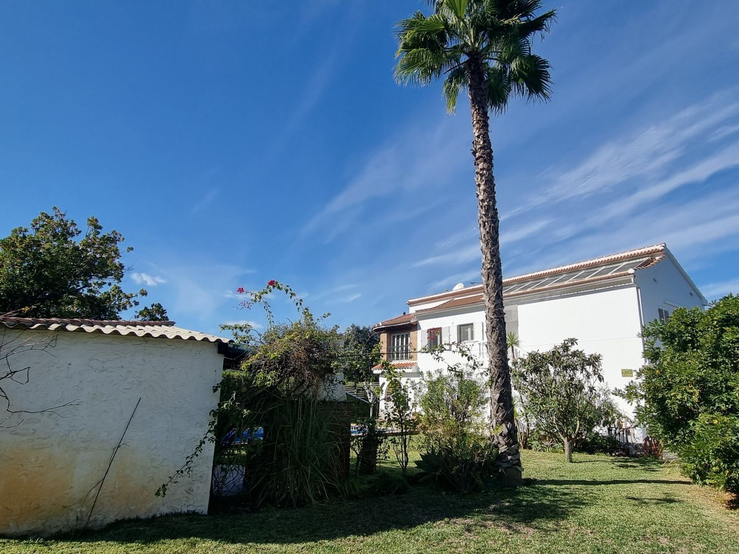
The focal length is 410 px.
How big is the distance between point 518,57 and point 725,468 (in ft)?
35.3

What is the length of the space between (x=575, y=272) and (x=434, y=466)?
16.2 m

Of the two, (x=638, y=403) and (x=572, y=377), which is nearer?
(x=638, y=403)

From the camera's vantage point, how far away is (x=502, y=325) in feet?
33.9

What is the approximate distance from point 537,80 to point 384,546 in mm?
13032

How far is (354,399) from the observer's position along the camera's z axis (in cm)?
932

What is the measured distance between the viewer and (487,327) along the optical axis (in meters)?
10.7

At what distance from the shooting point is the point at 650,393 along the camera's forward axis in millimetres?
9254

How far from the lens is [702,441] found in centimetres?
762

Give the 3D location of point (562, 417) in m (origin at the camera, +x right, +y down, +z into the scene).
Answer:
(6.86, 4.99, 14.14)

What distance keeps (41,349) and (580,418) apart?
49.7ft

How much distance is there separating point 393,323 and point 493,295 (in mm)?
18828

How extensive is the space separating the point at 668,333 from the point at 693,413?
209 centimetres

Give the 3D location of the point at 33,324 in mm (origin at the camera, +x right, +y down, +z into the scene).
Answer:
(-5035, 714, 6435)

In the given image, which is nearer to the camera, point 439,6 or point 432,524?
point 432,524

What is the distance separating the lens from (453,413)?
1035cm

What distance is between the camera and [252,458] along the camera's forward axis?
7984 millimetres

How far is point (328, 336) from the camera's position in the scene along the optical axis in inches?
328

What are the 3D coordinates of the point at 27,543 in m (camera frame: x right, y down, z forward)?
(-4.55, 3.57, 5.73)

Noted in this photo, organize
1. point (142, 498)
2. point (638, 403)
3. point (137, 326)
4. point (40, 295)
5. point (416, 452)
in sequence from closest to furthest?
1. point (142, 498)
2. point (137, 326)
3. point (638, 403)
4. point (416, 452)
5. point (40, 295)

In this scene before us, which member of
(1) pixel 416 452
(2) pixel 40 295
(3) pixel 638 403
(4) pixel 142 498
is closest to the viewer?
(4) pixel 142 498

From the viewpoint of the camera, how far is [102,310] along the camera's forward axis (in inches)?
797

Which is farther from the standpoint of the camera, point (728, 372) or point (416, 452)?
point (416, 452)
